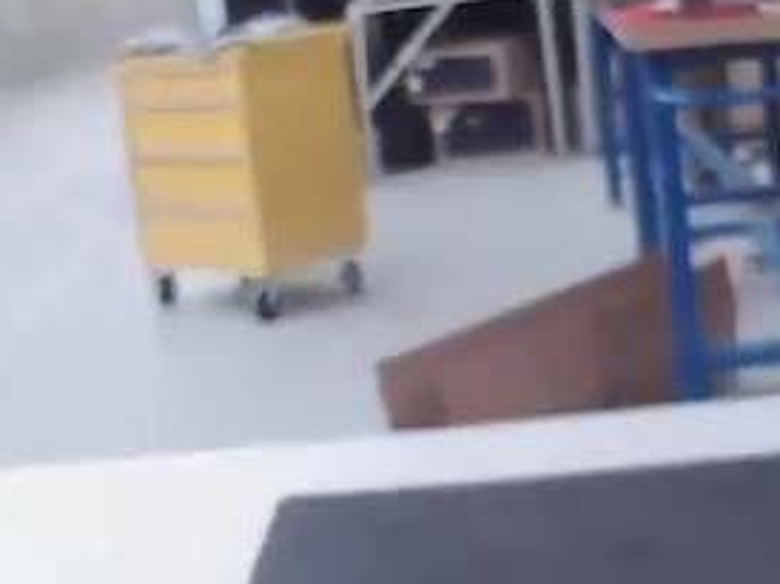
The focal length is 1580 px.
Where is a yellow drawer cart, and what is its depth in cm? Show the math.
Location: (243, 132)
Edge pixels: (136, 197), (359, 163)
Apparent size = √((359 - 136)² + (197 - 163)²) = 226 px
Physical size ≈ 76.4 cm
Depth = focal length · physical size / apparent size = 1580 · 76.4 / 226 = 534.1 cm
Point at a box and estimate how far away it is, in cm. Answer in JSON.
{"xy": [576, 351], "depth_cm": 318.3}
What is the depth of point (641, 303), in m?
3.302
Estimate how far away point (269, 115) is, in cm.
492.4
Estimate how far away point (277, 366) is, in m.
4.369
